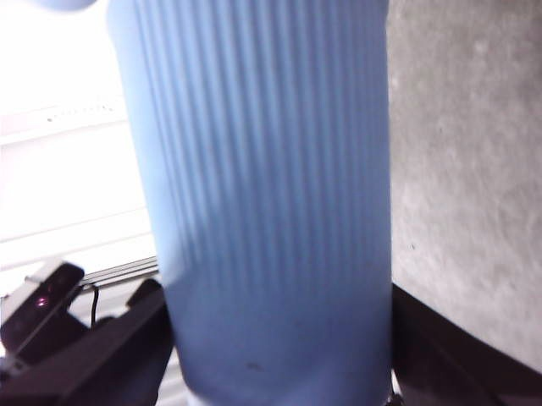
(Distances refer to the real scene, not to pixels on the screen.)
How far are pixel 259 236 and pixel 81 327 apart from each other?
0.906 ft

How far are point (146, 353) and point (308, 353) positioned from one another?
0.041 meters

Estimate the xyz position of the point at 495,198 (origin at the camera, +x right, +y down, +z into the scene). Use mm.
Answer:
(144, -2, 256)

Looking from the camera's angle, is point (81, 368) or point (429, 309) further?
point (429, 309)

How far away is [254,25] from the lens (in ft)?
0.221

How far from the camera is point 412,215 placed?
355 millimetres

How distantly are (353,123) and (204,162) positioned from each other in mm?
31

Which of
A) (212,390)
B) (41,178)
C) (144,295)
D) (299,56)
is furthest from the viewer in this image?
(41,178)

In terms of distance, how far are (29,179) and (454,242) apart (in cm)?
205.7

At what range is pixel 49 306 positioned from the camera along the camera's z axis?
0.273 meters

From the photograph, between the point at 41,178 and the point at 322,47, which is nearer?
the point at 322,47

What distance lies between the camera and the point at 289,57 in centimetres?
6.9

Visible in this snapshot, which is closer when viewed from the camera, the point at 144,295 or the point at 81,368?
the point at 81,368

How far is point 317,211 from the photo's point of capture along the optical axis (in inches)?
3.08

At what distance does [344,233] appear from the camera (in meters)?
0.082

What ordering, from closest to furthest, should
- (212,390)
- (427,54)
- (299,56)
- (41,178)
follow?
1. (299,56)
2. (212,390)
3. (427,54)
4. (41,178)

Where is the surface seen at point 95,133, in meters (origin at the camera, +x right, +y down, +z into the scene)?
(-0.905, -0.341, 1.904)

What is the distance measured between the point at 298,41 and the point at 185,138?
0.028m

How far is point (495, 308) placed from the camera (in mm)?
281

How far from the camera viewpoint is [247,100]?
0.232 feet

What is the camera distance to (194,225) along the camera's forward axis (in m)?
0.080

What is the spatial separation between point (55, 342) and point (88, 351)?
0.240 metres

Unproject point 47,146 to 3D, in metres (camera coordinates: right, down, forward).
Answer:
(-1.119, -0.268, 1.863)
